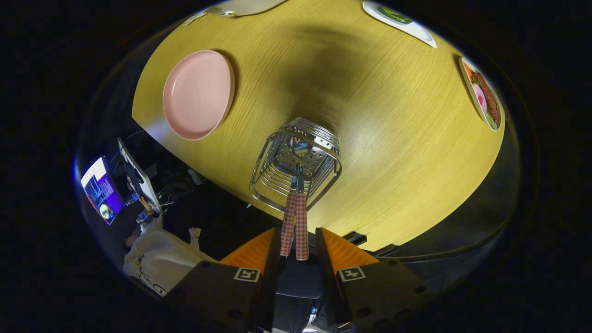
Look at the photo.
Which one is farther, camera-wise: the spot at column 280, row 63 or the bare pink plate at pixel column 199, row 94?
bare pink plate at pixel column 199, row 94
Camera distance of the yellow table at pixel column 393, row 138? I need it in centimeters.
19.1
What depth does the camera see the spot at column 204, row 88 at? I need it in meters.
0.185
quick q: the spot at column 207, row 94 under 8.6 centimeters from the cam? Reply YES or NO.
NO.
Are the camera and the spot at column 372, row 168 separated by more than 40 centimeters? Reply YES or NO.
NO.
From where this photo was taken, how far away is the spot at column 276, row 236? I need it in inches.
4.6
